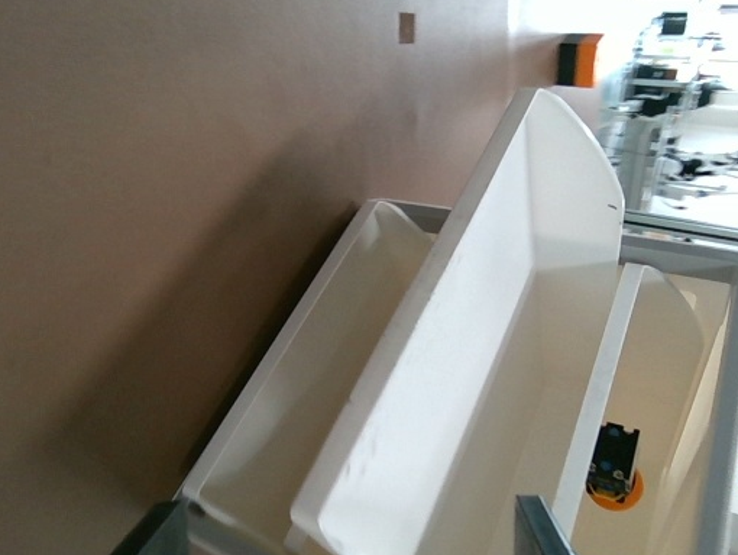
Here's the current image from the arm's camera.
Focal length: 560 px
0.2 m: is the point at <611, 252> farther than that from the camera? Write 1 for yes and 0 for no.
1
